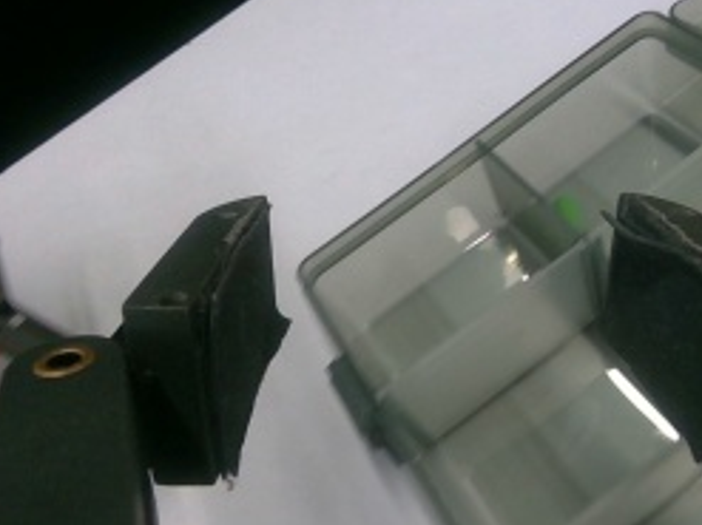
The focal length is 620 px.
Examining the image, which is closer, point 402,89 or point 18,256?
point 402,89

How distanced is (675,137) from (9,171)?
1.104 ft

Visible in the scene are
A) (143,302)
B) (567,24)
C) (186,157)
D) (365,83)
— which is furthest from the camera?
(186,157)

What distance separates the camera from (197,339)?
7.3 cm

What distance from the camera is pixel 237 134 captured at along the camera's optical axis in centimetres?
29.1

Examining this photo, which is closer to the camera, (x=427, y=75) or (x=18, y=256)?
(x=427, y=75)

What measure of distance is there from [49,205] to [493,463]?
260 millimetres

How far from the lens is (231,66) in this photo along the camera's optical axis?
1.056 ft

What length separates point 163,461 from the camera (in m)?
0.079

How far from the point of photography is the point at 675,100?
7.93 inches

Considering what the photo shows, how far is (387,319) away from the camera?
0.679 ft

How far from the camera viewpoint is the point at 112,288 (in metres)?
0.272

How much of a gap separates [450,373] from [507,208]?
0.063 m

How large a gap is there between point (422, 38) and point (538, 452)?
0.188m

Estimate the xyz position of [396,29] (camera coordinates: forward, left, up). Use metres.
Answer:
(0.283, -0.022, 0.108)

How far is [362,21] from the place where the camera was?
29.7cm

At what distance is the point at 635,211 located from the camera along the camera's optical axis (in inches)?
3.70

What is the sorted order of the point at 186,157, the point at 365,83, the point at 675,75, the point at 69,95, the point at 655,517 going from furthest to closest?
the point at 69,95 → the point at 186,157 → the point at 365,83 → the point at 675,75 → the point at 655,517

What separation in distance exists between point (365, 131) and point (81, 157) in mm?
167

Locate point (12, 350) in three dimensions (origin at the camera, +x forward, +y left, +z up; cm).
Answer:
(18.2, 9.5, -2.5)

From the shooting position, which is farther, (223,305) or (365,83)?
(365,83)

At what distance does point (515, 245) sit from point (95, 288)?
0.598 feet

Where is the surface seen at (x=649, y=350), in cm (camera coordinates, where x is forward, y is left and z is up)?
(8.9, -4.5, -1.3)
